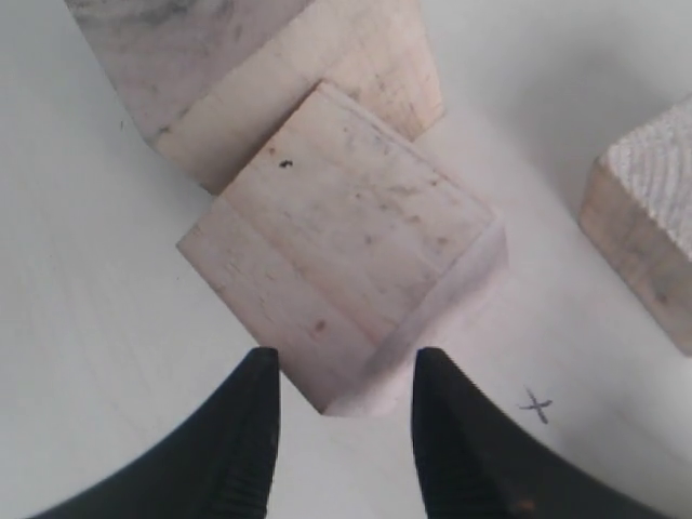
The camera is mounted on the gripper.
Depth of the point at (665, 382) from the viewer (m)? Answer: Estimated at 0.150 m.
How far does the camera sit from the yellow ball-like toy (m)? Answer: There isn't a yellow ball-like toy in this view.
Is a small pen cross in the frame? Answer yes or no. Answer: yes
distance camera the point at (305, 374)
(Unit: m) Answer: Somewhere near 0.119 m.
